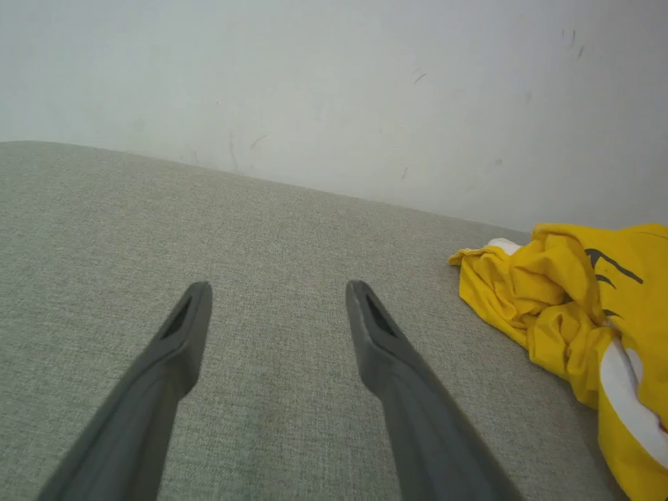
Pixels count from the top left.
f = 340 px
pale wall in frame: 1
